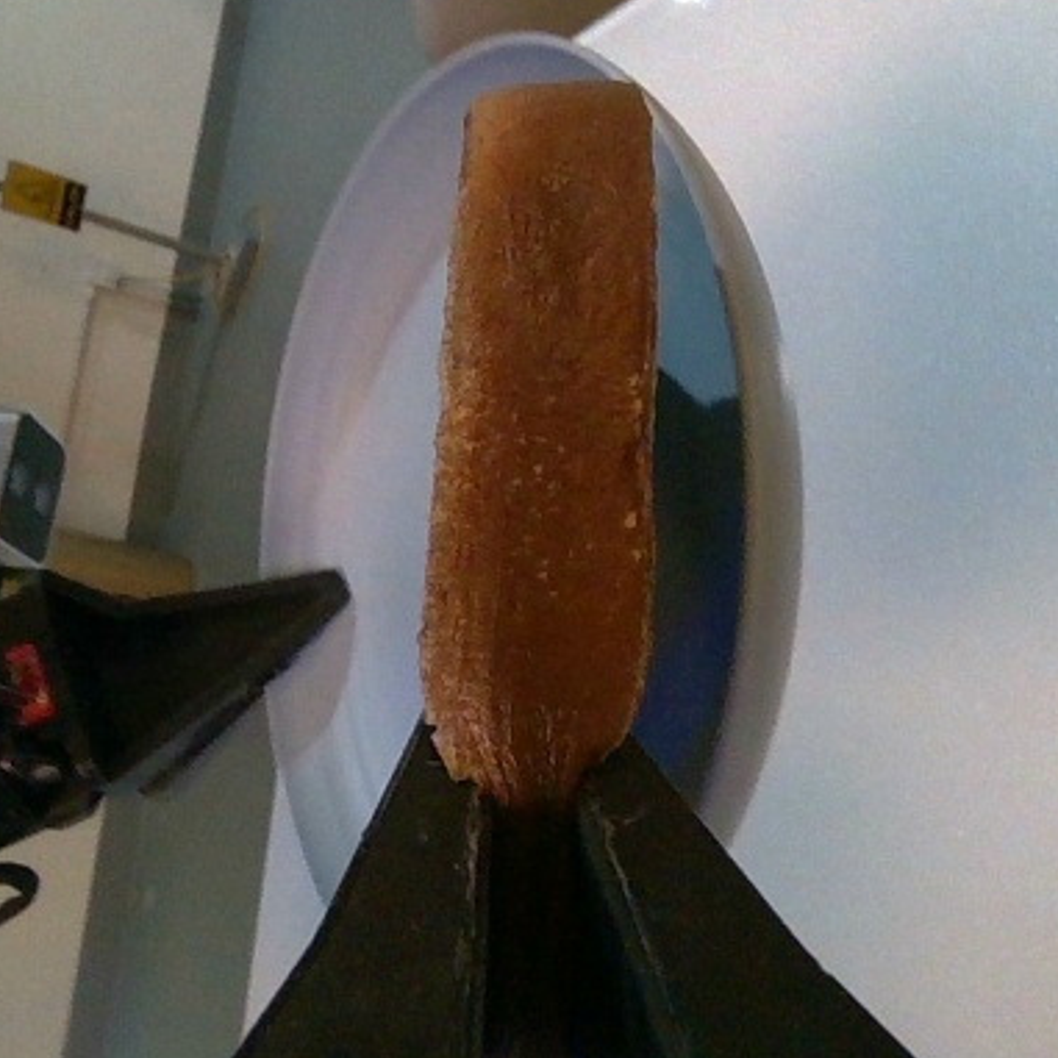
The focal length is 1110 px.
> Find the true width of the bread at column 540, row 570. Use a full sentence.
In reality, the bread at column 540, row 570 is 0.017 m wide.
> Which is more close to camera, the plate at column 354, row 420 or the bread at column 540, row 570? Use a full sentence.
The plate at column 354, row 420 and the bread at column 540, row 570 differ in depth, and the closer of them is the bread.
